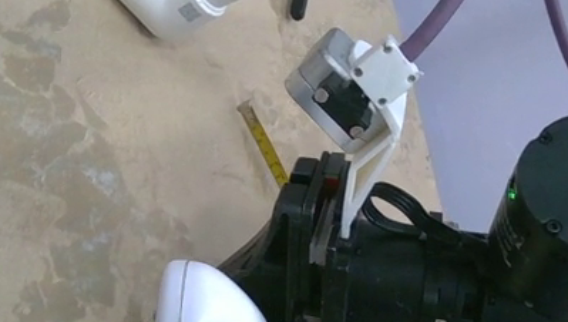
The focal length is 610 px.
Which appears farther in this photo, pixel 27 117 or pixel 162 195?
pixel 162 195

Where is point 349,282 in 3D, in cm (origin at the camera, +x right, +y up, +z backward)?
(2.8, -5.3, -26.1)

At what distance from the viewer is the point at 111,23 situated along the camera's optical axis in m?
0.360

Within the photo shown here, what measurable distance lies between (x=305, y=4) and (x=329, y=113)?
334 mm

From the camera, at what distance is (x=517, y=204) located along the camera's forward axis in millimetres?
207

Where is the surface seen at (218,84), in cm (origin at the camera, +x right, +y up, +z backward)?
(-4.6, 5.2, -43.3)

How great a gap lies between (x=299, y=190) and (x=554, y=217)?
105mm

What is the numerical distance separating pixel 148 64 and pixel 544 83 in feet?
1.797

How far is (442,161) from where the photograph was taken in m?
0.825

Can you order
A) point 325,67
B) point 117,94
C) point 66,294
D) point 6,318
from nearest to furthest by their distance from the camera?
point 325,67 < point 6,318 < point 66,294 < point 117,94

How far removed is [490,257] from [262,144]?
23.3cm

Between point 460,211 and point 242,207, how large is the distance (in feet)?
1.562

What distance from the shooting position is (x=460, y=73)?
2.652ft

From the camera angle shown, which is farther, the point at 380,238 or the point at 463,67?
the point at 463,67

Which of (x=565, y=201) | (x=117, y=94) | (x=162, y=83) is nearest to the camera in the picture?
(x=565, y=201)

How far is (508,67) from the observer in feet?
2.553

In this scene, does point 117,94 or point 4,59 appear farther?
point 117,94

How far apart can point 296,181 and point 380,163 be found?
5.0 cm

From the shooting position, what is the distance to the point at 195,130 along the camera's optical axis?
1.311 feet

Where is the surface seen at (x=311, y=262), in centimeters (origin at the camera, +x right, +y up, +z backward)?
(1.1, -4.4, -25.9)

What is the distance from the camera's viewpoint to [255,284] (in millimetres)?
279

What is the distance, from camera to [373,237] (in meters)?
0.269

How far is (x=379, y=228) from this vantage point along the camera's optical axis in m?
0.274
